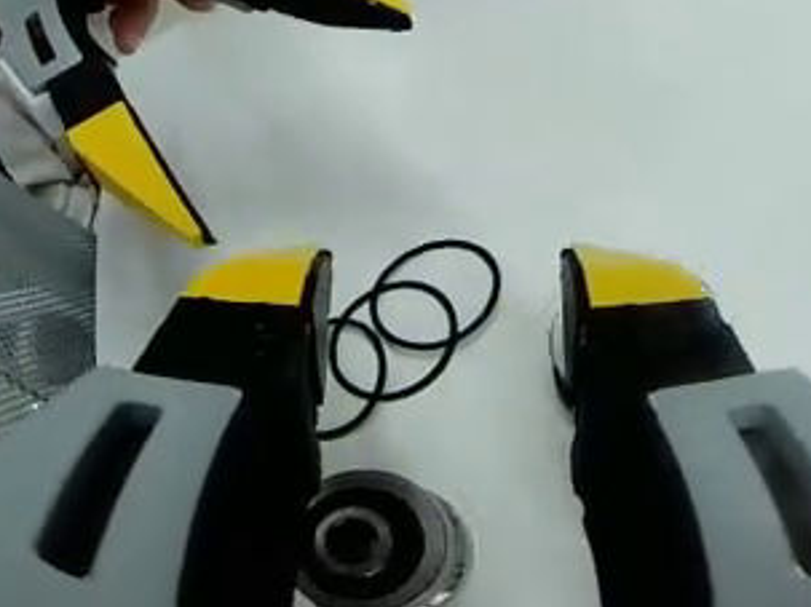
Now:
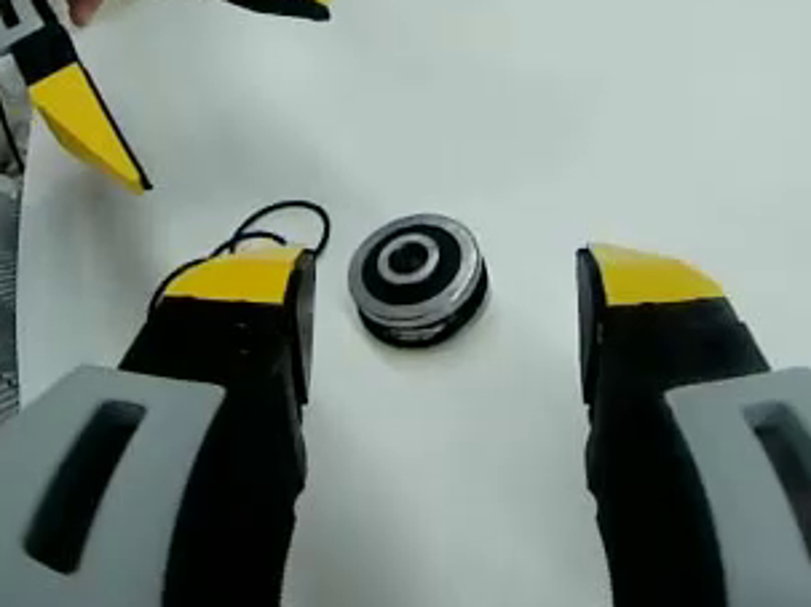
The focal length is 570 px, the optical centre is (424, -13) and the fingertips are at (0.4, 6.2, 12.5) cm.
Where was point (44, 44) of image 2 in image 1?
[82, 81]
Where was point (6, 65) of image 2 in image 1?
[42, 105]
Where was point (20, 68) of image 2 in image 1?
[56, 108]
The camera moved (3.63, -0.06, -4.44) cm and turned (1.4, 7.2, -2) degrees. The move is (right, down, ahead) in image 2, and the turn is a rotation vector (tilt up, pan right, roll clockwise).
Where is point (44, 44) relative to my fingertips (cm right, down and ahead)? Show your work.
In image 1: (82, 81)
Lens distortion: too large to triangulate
Depth ≈ 16.2 cm
Right of the camera ≈ -13.0 cm
Down from the camera ≈ 1.9 cm
Offset = (right, down, depth) − fingertips = (-13.0, 1.9, 16.2) − (0.4, 6.2, 12.5) = (-13.4, -4.3, 3.7) cm
Would the fingertips close on that exact spot? no
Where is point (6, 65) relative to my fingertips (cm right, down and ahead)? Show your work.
In image 1: (42, 105)
Lens distortion: too large to triangulate
Depth ≈ 15.4 cm
Right of the camera ≈ -14.2 cm
Down from the camera ≈ 2.7 cm
Offset = (right, down, depth) − fingertips = (-14.2, 2.7, 15.4) − (0.4, 6.2, 12.5) = (-14.6, -3.5, 2.9) cm
Would the fingertips close on that exact spot? no
